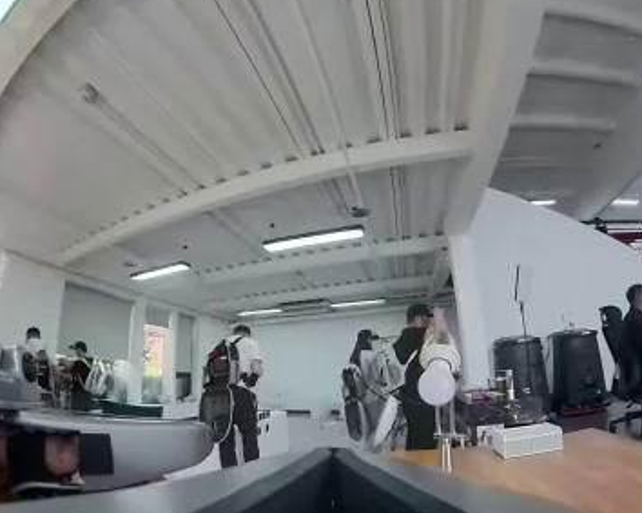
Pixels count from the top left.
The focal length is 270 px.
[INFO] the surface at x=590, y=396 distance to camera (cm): 219.2
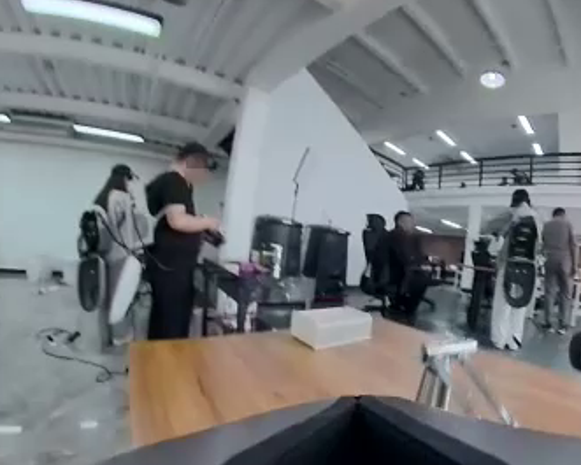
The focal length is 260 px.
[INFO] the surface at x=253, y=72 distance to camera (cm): 296.0
